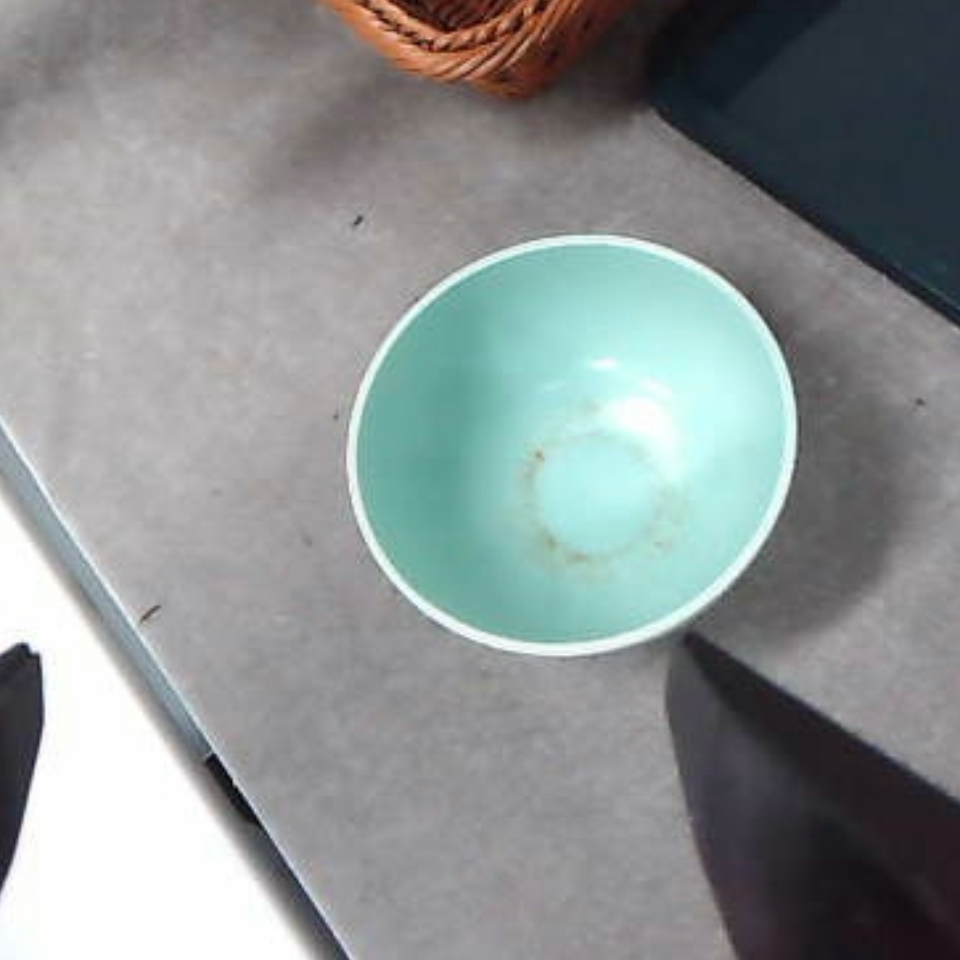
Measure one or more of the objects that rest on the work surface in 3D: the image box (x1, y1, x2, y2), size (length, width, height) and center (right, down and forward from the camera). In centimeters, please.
mint green bowl: [346, 235, 796, 656], [11.9, 11.3, 4.7], [2.7, -0.8, 35.4] cm

